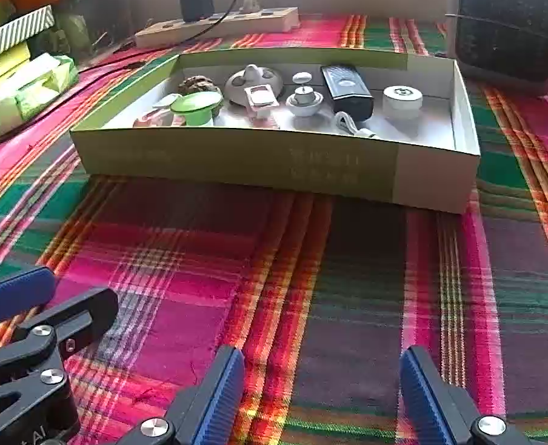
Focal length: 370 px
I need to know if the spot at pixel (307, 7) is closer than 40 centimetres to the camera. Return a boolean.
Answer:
false
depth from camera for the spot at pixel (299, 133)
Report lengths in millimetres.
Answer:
168 millimetres
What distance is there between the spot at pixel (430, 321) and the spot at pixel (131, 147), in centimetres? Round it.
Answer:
18 centimetres
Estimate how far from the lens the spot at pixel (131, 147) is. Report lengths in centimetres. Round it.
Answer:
21 centimetres
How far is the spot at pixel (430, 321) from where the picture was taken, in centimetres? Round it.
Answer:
13 centimetres
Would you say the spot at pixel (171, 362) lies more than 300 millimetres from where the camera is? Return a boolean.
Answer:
false
